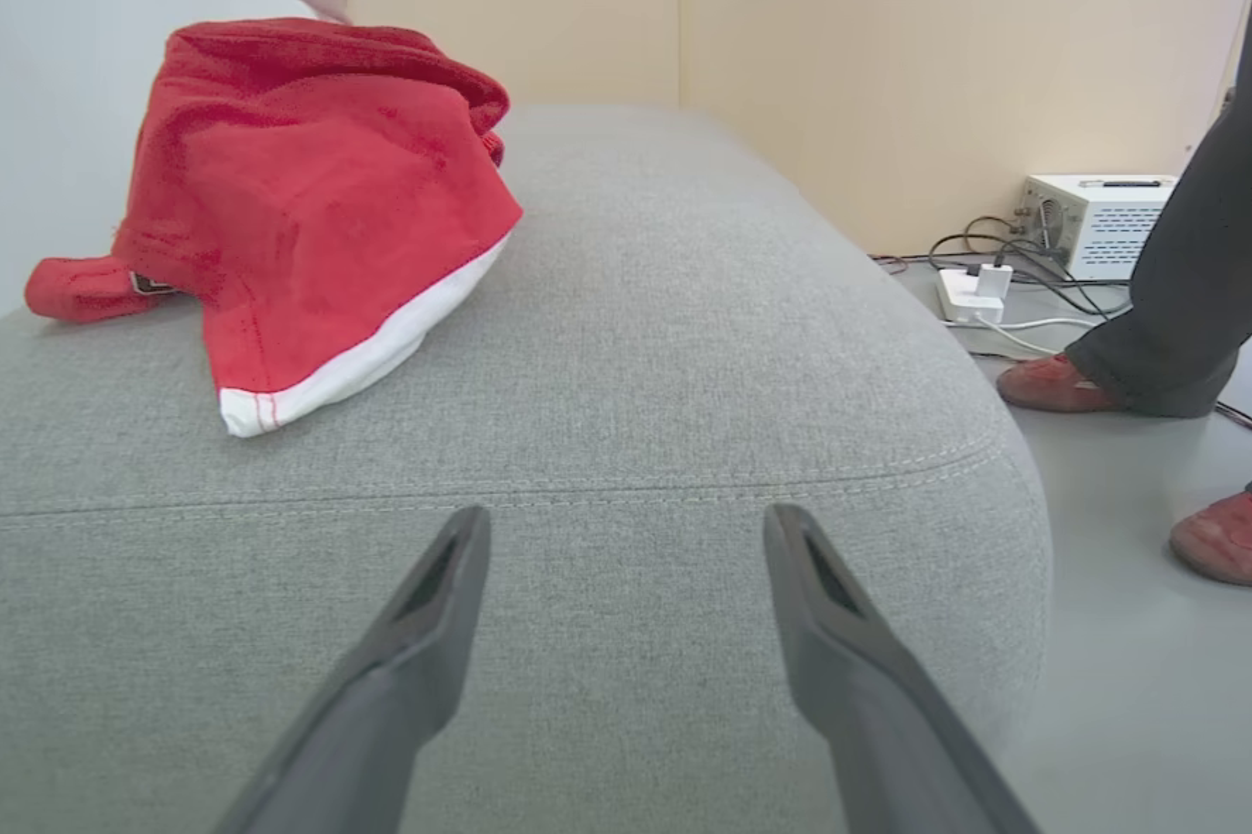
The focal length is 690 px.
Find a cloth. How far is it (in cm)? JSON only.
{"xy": [319, 199], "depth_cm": 24.4}
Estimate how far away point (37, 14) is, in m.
0.47
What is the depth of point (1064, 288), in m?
1.11
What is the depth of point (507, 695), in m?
0.23
